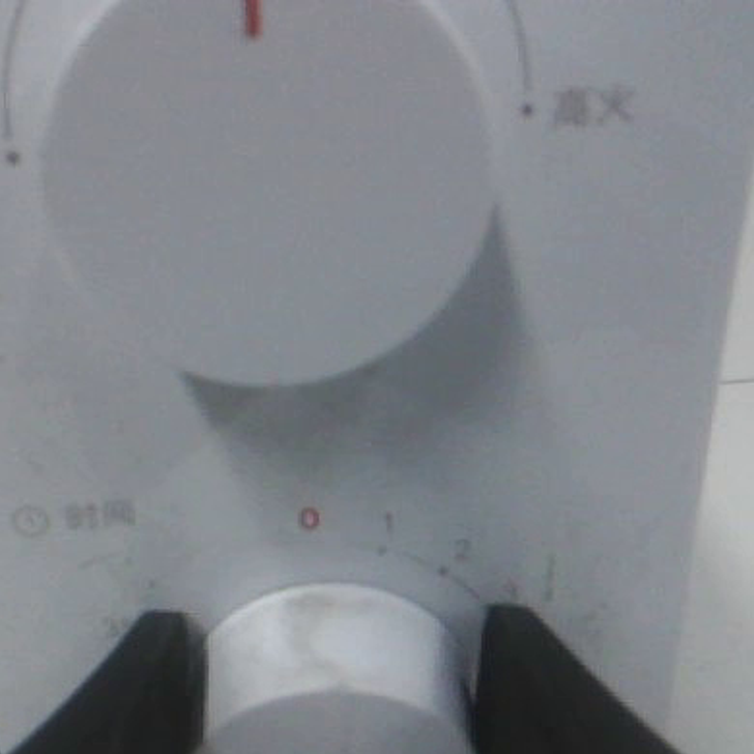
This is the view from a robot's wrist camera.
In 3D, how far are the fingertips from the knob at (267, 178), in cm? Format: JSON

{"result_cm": 6.6}

